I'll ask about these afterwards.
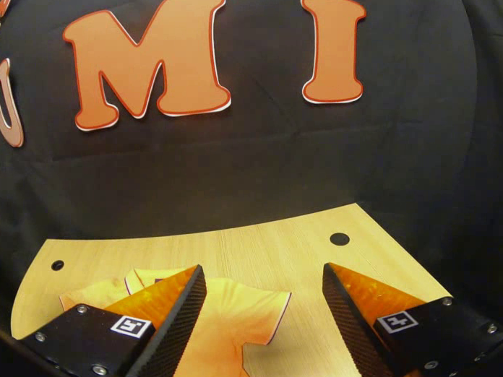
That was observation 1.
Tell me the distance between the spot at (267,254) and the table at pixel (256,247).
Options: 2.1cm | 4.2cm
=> 4.2cm
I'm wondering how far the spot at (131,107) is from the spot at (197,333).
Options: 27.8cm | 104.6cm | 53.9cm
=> 53.9cm
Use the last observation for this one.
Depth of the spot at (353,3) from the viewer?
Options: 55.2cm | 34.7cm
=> 34.7cm
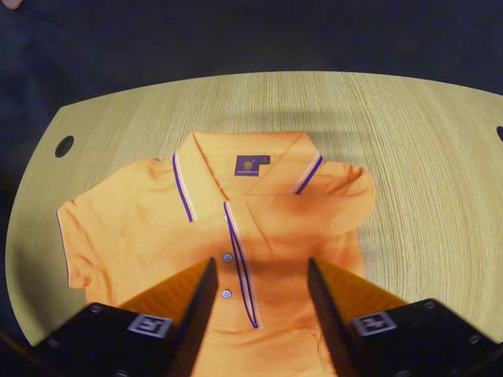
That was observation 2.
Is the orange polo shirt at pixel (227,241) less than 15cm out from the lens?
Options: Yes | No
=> No
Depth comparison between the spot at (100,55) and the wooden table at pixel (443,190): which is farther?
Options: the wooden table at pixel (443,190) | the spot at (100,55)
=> the spot at (100,55)
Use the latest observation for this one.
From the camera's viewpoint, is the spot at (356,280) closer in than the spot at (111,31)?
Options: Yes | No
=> Yes
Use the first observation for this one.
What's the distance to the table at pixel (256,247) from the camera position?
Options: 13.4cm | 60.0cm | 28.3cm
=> 60.0cm
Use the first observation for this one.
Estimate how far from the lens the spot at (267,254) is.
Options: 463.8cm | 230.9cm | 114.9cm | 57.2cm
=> 57.2cm
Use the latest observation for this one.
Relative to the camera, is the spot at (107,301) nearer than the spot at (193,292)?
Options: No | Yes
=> No
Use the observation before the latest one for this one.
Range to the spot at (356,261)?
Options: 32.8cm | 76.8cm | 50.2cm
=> 50.2cm
